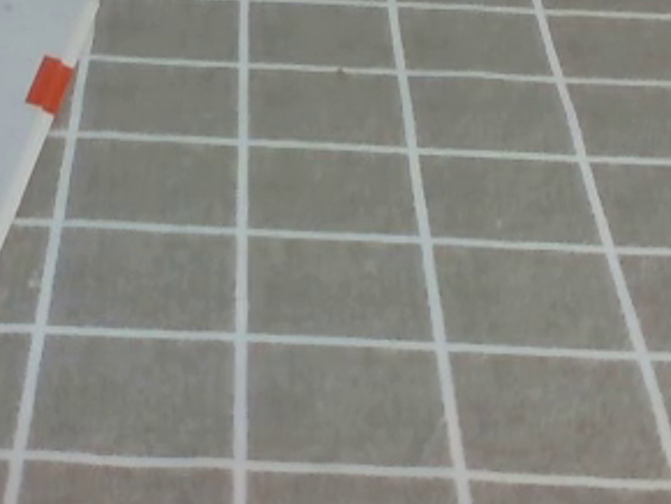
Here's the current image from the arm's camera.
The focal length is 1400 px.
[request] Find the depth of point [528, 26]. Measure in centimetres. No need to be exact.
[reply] The distance from the camera to point [528, 26] is 46 centimetres.
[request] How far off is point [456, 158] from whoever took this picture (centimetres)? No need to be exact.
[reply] Point [456, 158] has a depth from the camera of 41 centimetres.
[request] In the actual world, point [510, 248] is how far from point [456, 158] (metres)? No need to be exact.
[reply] Measured in 3D, the distance from point [510, 248] to point [456, 158] is 0.04 metres.
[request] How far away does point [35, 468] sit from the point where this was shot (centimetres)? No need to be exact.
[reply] Looking through the camera, point [35, 468] is about 30 centimetres away.
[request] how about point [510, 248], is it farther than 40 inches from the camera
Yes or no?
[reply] No
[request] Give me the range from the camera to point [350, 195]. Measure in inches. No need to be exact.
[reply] Point [350, 195] lies at roughly 15 inches from the camera.
